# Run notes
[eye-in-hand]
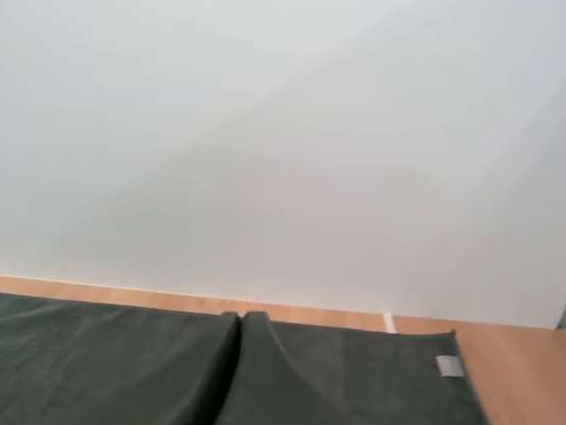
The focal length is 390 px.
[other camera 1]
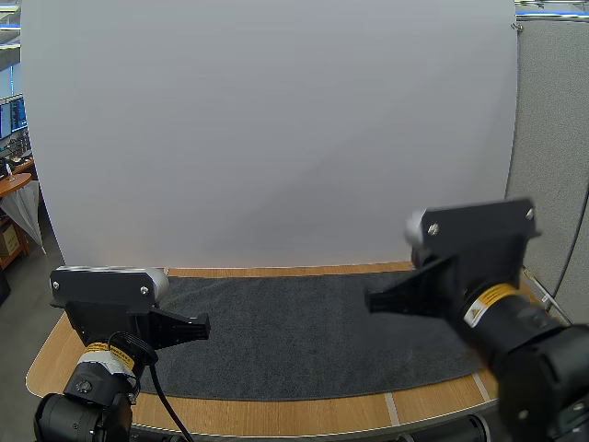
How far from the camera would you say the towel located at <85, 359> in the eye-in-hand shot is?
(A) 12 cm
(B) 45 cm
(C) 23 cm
(B)
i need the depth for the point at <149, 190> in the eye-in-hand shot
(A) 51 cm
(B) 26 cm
(A)
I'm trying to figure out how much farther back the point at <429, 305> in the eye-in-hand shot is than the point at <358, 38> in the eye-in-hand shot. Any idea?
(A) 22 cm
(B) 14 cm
(B)
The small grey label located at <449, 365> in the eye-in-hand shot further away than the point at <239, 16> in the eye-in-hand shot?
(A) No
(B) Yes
(B)
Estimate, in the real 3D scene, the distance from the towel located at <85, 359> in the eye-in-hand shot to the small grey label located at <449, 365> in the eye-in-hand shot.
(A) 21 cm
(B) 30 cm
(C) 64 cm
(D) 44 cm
(D)
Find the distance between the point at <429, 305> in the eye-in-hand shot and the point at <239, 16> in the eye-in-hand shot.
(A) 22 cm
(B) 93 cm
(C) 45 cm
(C)
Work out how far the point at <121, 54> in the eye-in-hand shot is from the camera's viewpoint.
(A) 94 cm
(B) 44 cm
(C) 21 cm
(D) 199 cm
(B)
